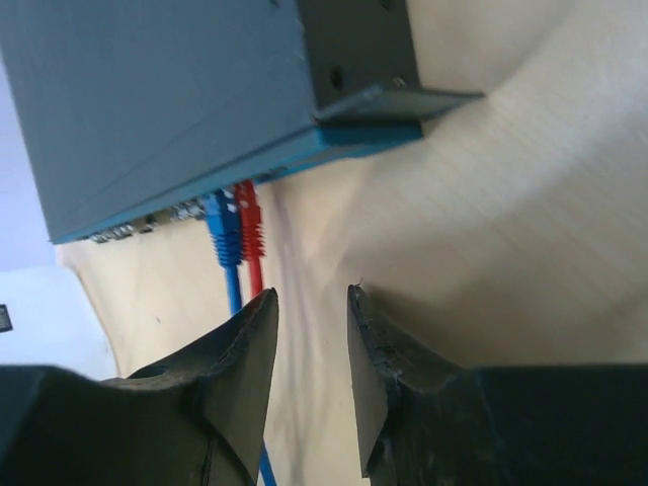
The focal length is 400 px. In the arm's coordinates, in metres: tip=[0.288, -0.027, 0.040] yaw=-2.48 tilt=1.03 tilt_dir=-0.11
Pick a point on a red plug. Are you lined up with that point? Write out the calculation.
Red plug: pixel (244, 205)
Spot straight below the gripper: (341, 288)
Error right in the picture: about -0.033 m
Error up in the picture: about 0.032 m
Picture right, in the arm's axes = (cos(yaw), sin(yaw)) = (cos(-2.48), sin(-2.48)) = (-0.789, -0.614)
Picture up, in the arm's axes = (-sin(yaw), cos(yaw)) = (0.614, -0.789)
Move = error right * picture right + error up * picture up = -0.033 * (-0.789, -0.614) + 0.032 * (0.614, -0.789) = (0.046, -0.005) m
Goal = tip + move = (0.288, -0.027) + (0.046, -0.005) = (0.334, -0.032) m
Length of the move = sqrt(0.046^2 + (-0.005)^2) = 0.046 m
Lined up (within 0.02 m)? 0.046 >= 0.02, so no
